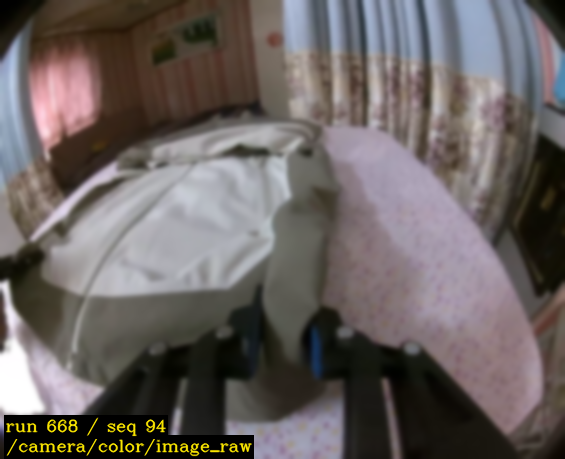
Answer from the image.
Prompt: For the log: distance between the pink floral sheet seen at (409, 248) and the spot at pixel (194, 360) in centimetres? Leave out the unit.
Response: 20.6

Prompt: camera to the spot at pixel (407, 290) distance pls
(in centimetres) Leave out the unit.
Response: 15.9

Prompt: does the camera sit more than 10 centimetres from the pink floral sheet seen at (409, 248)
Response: yes

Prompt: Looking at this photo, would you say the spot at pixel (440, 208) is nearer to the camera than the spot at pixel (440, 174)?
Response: yes

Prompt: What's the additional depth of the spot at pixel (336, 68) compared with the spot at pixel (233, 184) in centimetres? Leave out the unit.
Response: 17.1

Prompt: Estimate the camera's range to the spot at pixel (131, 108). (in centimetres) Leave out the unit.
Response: 260.3

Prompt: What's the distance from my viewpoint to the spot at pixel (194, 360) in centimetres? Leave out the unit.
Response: 6.0

